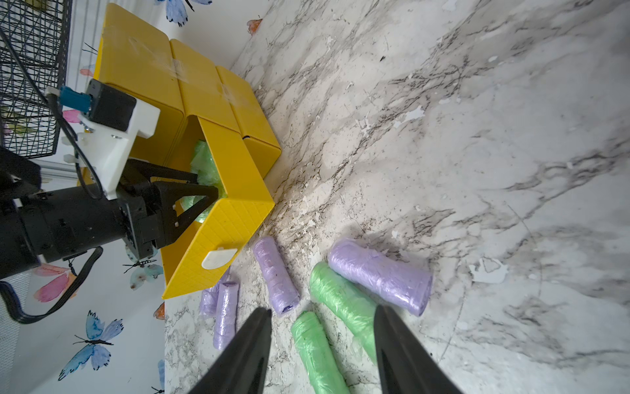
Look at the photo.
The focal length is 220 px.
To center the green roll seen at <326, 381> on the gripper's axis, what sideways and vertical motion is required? The alignment correction needed for the green roll seen at <326, 381> in the gripper's own frame is 1.0 cm to the right and 18.8 cm down.
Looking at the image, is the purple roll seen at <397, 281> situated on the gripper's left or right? I'm going with right.
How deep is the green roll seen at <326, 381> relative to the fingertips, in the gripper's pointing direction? 6.8 cm along the approach axis.
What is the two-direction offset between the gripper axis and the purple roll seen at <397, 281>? Move the gripper 7.1 cm to the right and 6.4 cm down.
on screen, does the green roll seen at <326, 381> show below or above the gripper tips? In the picture, the green roll seen at <326, 381> is below the gripper tips.
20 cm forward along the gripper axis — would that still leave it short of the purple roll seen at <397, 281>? no
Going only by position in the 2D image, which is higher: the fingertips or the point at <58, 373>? The fingertips are higher in the 2D image.
